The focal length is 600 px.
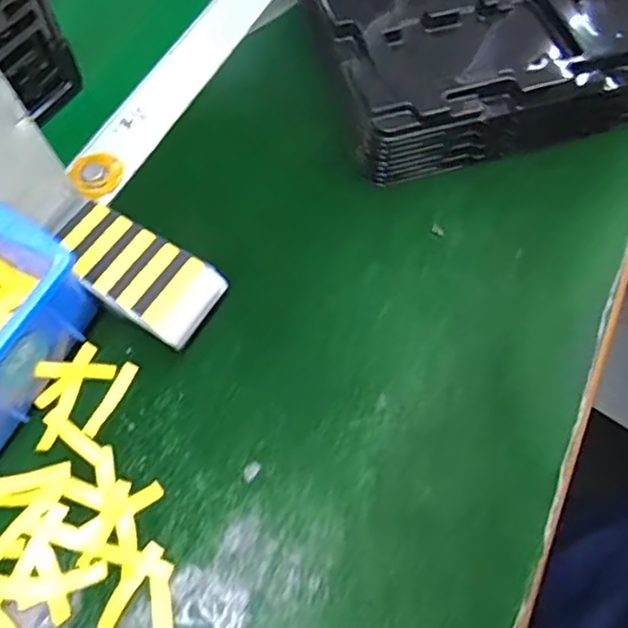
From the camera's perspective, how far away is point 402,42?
342 mm

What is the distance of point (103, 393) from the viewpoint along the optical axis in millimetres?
317

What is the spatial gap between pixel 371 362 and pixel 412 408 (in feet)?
0.103

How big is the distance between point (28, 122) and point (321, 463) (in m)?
0.218

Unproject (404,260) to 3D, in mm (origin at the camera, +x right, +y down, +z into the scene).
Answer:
(51, -31, 336)

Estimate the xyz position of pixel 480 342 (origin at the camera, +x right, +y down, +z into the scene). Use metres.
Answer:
(0.088, 0.014, 0.316)

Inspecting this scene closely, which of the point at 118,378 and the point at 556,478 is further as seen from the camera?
the point at 118,378

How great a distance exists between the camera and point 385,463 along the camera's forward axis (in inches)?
11.54

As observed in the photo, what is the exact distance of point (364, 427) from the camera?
302mm

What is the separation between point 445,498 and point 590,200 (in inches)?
8.63

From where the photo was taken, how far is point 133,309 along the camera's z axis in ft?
1.002

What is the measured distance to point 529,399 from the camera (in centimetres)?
30.4

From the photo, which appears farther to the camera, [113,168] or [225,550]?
[113,168]

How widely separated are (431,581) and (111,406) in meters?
0.175

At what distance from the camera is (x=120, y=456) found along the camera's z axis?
30.3 centimetres

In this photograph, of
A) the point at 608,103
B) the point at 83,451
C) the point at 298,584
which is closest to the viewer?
the point at 298,584

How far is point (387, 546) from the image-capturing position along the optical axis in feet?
0.915

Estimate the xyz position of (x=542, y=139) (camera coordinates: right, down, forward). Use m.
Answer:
(0.139, -0.107, 0.353)

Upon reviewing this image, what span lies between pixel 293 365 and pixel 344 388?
3.0 cm

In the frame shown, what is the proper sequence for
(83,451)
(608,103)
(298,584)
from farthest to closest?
1. (608,103)
2. (83,451)
3. (298,584)

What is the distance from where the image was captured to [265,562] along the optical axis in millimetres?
280

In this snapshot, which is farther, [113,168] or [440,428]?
[113,168]

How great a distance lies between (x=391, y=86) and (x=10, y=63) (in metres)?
0.231
